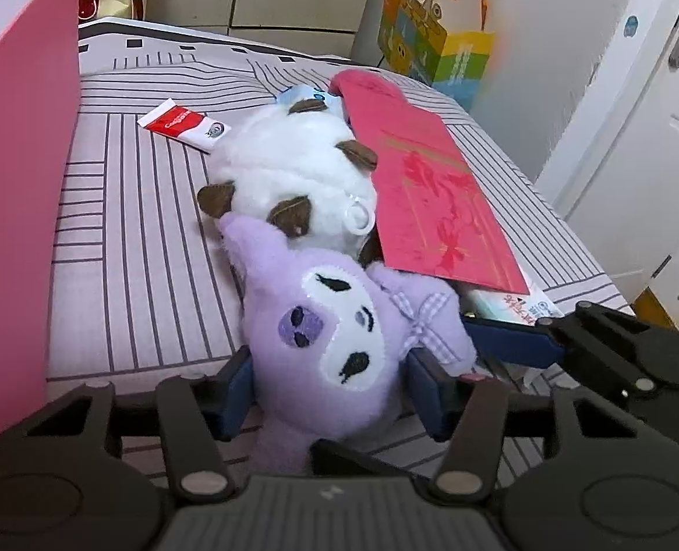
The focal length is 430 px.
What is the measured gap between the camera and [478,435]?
78mm

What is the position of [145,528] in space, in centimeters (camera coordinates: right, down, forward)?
(-2.5, 3.4, 4.6)

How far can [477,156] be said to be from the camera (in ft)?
1.193

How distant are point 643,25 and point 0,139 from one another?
74.4cm

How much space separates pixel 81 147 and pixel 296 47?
0.904 meters

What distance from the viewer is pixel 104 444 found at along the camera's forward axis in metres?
0.068

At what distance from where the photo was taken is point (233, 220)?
169 mm

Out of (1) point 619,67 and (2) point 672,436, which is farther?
(1) point 619,67

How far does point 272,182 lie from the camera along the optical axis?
172 mm

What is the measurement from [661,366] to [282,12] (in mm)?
1029

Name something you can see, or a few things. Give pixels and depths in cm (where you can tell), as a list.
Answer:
- white-and-blue packet [516,305]: 20.9 cm
- checked bow [421,319]: 16.8 cm
- white ring [359,214]
- striped bed [137,246]: 19.3 cm

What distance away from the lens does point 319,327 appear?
14.3cm

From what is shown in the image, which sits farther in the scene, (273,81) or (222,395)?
(273,81)

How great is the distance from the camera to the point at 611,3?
44.3 centimetres

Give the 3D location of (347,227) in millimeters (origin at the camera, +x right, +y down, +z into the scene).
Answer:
(4, -20, 182)

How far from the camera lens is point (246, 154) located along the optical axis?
176 mm

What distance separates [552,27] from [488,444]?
0.710m

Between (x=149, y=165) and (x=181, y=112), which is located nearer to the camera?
(x=149, y=165)
